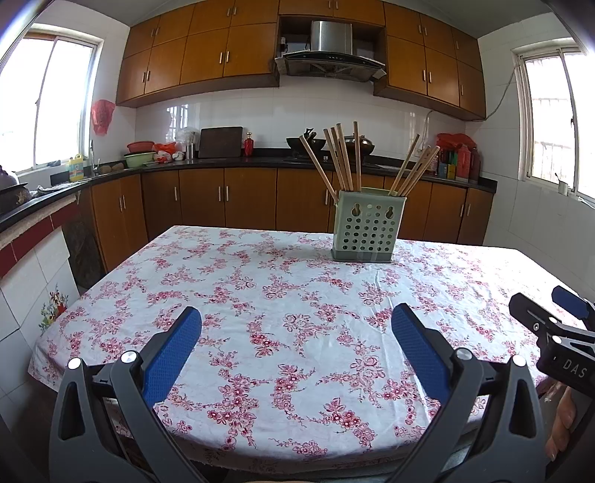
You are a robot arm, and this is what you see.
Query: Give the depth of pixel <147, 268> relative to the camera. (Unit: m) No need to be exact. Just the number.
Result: 0.35
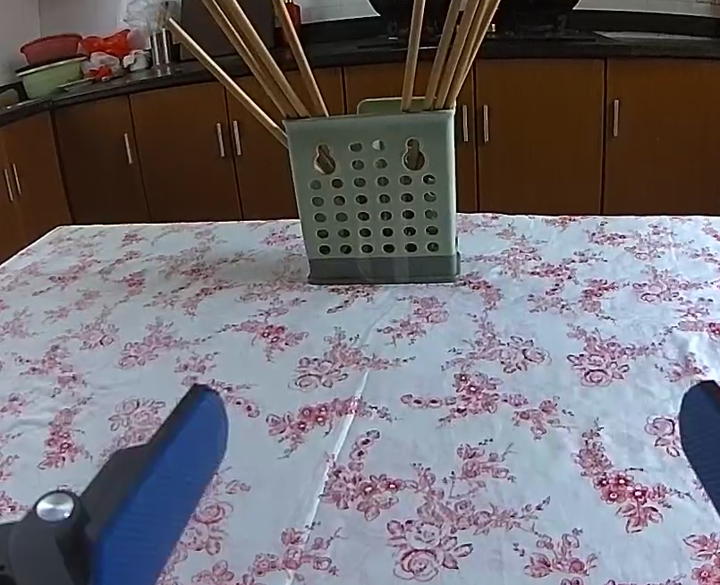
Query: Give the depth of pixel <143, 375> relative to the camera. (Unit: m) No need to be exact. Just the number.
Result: 0.36
